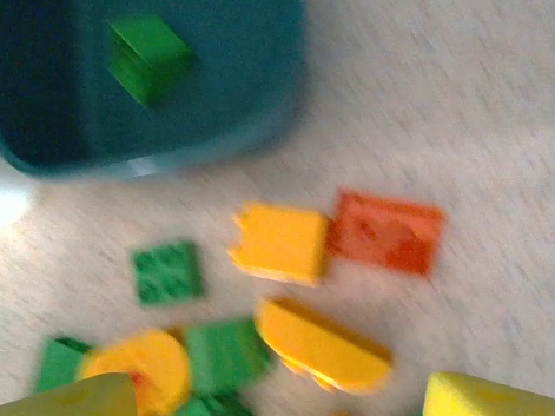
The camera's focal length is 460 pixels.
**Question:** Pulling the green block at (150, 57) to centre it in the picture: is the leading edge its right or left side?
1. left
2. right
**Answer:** 2. right

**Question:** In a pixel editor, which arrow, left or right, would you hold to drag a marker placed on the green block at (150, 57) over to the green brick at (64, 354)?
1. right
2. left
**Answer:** 2. left

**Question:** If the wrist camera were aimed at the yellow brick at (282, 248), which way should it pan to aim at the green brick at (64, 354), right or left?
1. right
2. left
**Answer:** 2. left

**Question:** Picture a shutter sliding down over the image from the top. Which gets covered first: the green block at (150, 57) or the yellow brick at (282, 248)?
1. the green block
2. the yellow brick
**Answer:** 1. the green block

